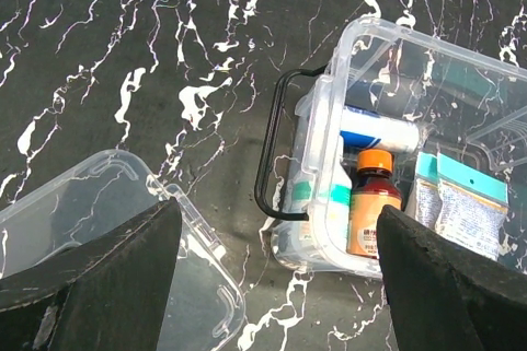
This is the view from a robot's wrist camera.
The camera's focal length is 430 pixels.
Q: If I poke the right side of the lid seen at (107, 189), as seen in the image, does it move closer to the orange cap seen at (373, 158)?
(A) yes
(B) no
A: B
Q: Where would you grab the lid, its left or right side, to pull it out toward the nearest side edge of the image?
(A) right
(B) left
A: B
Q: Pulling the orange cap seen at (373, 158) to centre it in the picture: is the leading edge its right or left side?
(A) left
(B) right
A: A
